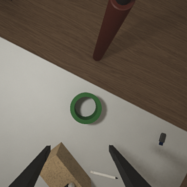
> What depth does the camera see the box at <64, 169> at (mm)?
306
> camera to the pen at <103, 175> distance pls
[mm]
395
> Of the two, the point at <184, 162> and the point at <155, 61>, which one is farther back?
point at <155, 61>
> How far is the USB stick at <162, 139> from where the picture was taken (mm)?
418
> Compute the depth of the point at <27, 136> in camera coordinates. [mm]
370
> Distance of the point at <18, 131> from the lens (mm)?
366
